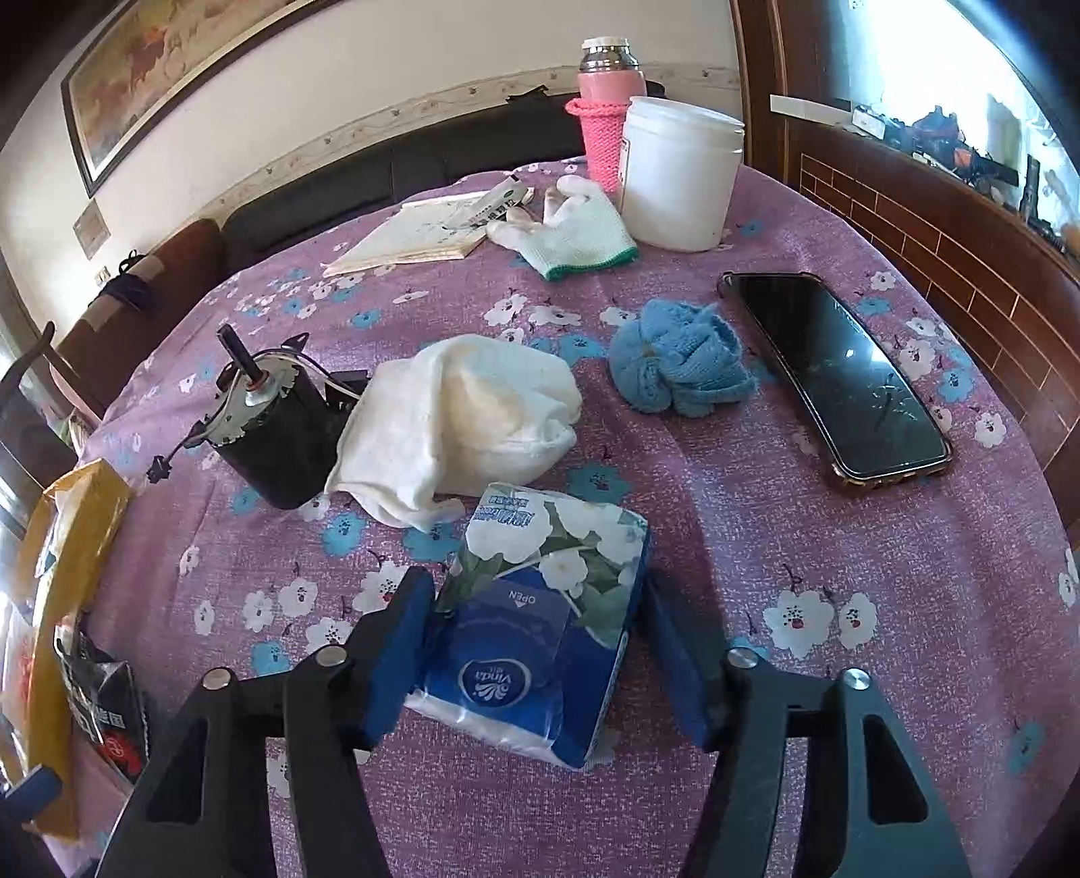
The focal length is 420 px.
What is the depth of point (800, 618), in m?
0.11
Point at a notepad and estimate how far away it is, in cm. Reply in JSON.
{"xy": [412, 236], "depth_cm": 37.7}
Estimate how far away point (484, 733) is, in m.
0.09
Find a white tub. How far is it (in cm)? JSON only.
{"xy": [675, 176], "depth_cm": 21.0}
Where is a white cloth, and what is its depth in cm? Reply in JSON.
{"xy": [466, 419], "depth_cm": 13.4}
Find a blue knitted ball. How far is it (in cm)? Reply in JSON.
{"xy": [682, 365], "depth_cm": 14.3}
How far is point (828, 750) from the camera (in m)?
0.05
